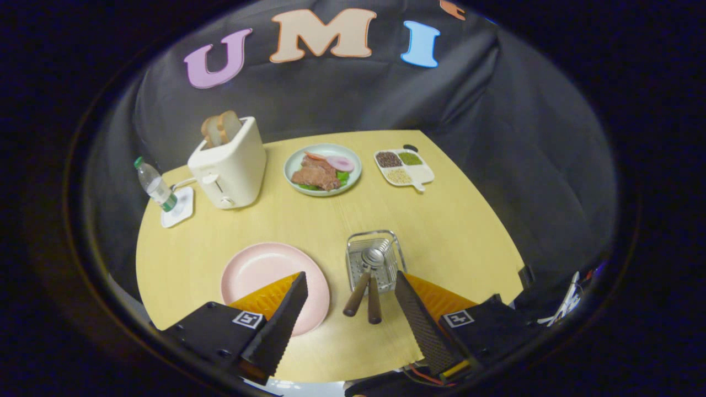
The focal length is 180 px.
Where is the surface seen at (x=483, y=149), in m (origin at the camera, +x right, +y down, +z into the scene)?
(0.657, -0.335, 0.724)

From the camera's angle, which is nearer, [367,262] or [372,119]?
[367,262]

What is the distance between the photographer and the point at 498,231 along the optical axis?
41.6 centimetres

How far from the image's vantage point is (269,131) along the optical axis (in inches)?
24.50

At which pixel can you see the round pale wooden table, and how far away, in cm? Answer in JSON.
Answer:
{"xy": [452, 231], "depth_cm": 40.6}

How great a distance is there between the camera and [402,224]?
1.333 ft

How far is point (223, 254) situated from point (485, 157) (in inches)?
43.81

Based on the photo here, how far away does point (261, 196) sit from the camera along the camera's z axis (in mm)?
406

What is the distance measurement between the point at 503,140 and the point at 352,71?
74.3 centimetres

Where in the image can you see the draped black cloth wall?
(497, 100)

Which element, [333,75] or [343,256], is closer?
[343,256]

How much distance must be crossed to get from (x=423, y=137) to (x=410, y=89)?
264 mm

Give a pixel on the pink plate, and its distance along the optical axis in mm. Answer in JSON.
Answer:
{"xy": [260, 268], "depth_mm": 287}

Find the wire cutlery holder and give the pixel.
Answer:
(353, 259)

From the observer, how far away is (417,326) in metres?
0.08

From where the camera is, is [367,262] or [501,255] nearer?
[367,262]

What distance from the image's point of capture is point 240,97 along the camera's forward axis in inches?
17.35

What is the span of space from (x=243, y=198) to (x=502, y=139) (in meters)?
1.03

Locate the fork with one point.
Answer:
[376,295]

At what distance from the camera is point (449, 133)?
0.80m

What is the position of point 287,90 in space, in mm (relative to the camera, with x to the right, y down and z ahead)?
(-255, -484, 493)

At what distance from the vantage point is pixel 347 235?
37.2 centimetres
